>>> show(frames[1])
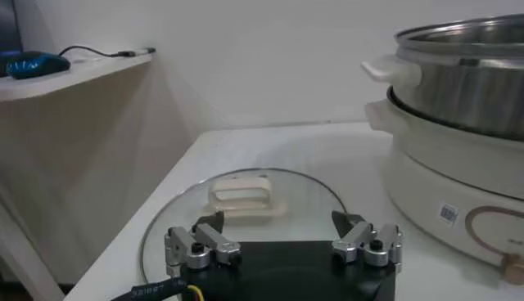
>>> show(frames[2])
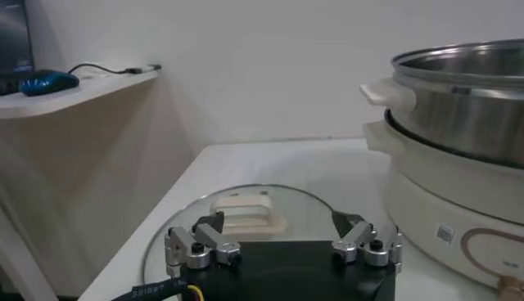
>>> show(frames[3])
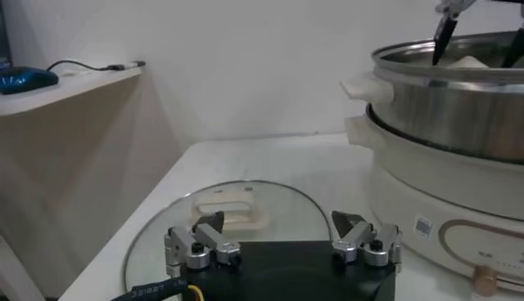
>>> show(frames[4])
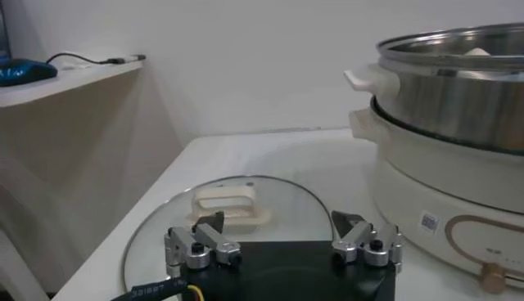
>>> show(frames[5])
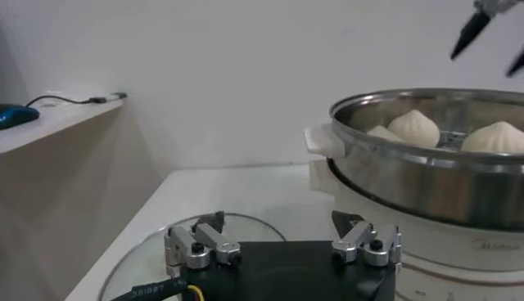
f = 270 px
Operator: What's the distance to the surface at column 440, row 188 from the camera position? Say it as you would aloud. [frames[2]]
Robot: two hundred seventy-eight millimetres
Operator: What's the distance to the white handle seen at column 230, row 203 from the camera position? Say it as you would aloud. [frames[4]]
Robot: three hundred fifty-eight millimetres
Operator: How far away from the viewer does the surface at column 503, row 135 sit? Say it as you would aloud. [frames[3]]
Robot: two hundred seven millimetres
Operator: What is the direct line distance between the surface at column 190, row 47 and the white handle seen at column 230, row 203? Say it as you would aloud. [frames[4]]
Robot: four hundred thirty-seven millimetres
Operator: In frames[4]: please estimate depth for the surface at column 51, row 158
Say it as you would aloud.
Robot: eight hundred four millimetres
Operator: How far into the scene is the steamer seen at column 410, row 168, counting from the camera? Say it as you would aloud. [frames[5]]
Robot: two hundred fifty millimetres
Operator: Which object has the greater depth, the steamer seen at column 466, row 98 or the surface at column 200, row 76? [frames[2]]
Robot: the surface at column 200, row 76
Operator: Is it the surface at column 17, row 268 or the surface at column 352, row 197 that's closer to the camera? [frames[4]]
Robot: the surface at column 352, row 197
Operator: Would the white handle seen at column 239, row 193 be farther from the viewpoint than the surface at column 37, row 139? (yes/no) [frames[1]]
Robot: no
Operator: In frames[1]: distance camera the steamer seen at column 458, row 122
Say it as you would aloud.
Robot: two hundred forty-one millimetres
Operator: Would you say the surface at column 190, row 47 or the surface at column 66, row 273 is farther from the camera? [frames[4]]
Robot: the surface at column 66, row 273
